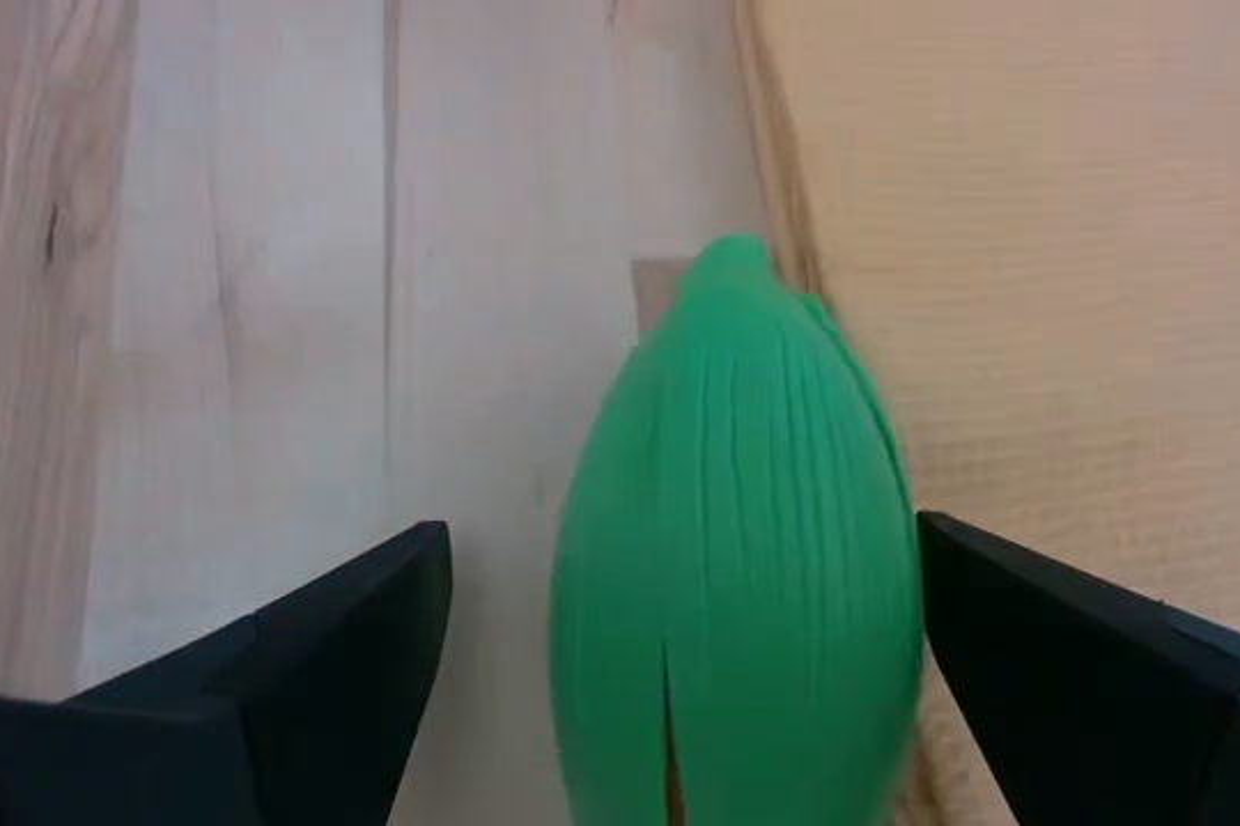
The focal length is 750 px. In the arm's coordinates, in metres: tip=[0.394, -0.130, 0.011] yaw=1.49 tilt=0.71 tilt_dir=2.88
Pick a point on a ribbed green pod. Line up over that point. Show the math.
Ribbed green pod: pixel (735, 604)
Where the gripper would land: (677, 549)
Gap right in the picture ≈ 0.000 m
Gap up in the picture ≈ -0.011 m
Picture right, in the arm's axes = (cos(yaw), sin(yaw)) = (cos(1.49), sin(1.49)) = (0.081, 0.997)
Picture up, in the arm's axes = (-sin(yaw), cos(yaw)) = (-0.997, 0.081)
Move = gap right × picture right + gap up × picture up = 0.000 × (0.081, 0.997) + (-0.011) × (-0.997, 0.081) = (0.011, -0.001) m
Goal = tip + move = (0.394, -0.130) + (0.011, -0.001) = (0.405, -0.131) m
Length of the move = √(0.011² + (-0.001)²) = 0.011 m
Lined up to begin with (within 0.02 m)? 0.011 < 0.02, so yes
